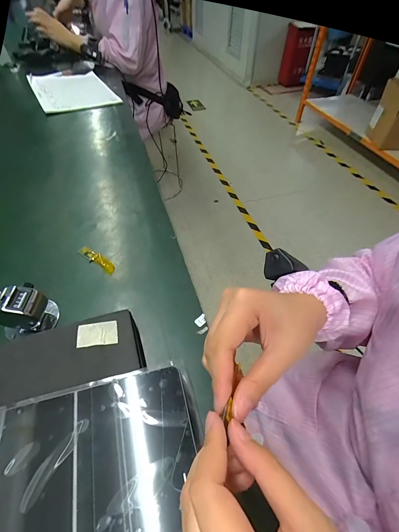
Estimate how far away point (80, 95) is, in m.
0.72
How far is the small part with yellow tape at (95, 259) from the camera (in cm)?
34.3
